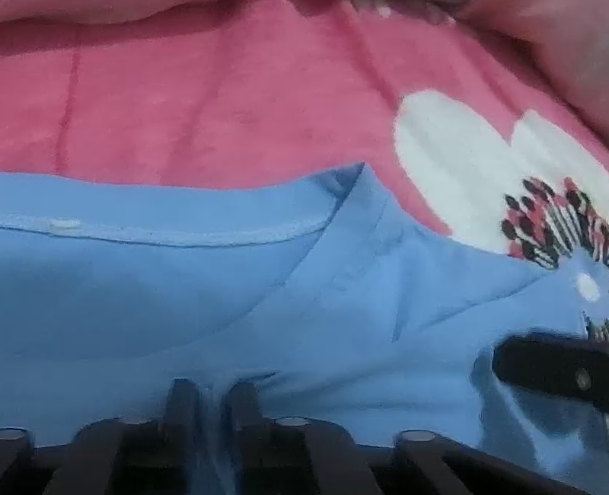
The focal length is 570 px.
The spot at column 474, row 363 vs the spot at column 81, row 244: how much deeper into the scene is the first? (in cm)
The spot at column 474, row 363 sits 3.6 cm further back.
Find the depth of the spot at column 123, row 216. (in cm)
I'd estimate 18.0 cm.
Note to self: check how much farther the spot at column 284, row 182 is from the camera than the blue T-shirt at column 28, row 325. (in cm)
It's 6.7 cm farther away.
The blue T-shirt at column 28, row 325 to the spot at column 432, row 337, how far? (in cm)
About 14.0 cm apart.
